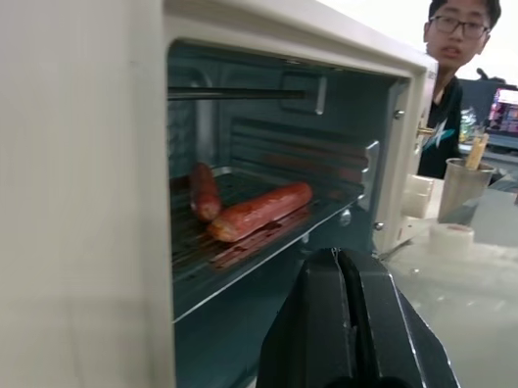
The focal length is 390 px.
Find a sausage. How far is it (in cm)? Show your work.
Position in the image: (238, 220)
Opposite edges: (254, 199), (266, 224)
Size in the image = sqrt((266 - 254)^2 + (224 - 199)^2) = 28 px
Physical size: about 2.3 cm
Depth = focal length * physical size / size in the image = 390 * 2.3 / 28 = 32.0 cm
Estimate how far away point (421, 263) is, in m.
0.427
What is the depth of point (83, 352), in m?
0.113
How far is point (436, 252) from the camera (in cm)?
45.4
